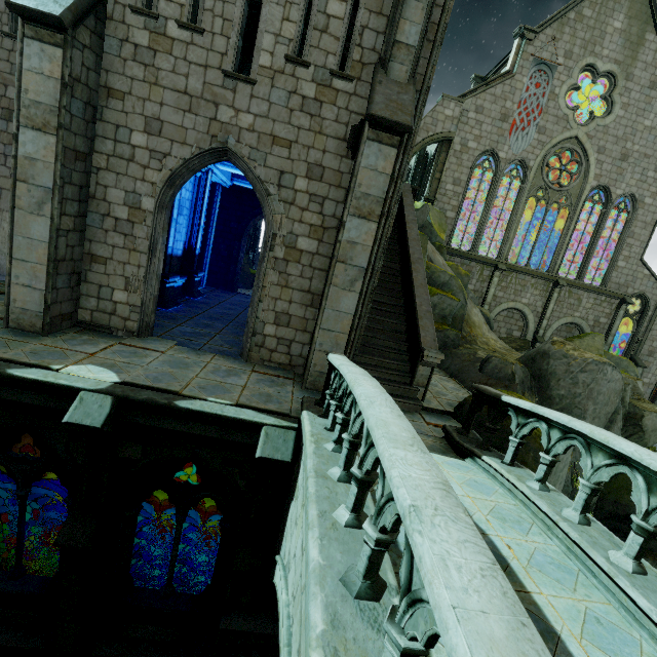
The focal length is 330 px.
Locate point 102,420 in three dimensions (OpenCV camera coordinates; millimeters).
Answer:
(-3790, 1538, 5500)

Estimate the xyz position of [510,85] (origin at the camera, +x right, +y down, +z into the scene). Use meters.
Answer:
(12.10, -16.12, 21.81)

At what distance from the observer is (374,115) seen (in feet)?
21.2

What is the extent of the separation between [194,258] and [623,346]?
3285cm

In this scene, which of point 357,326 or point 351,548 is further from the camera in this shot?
point 357,326

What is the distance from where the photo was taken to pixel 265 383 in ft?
25.3

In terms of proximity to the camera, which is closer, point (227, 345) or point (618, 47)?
point (227, 345)

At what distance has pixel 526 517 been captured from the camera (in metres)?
4.49

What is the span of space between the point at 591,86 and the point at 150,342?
36.5 meters

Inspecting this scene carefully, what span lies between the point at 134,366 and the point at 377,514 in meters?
6.34

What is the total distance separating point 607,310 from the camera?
1001 inches

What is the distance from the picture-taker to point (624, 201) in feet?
79.2

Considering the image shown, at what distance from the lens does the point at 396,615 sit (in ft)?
5.83

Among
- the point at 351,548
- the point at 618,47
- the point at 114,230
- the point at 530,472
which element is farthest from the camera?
the point at 618,47

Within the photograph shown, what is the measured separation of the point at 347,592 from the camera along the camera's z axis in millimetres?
2432

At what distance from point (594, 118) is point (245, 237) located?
82.4ft

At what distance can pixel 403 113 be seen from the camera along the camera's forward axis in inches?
262

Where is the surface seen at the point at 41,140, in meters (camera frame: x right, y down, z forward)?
(-5.64, -3.70, 6.46)

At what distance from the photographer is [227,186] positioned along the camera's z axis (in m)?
17.3

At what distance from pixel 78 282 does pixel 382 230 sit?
7503mm

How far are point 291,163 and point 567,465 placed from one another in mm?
9586

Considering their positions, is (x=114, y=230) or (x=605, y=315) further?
(x=605, y=315)

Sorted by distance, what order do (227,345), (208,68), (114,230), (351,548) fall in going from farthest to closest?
(227,345), (114,230), (208,68), (351,548)
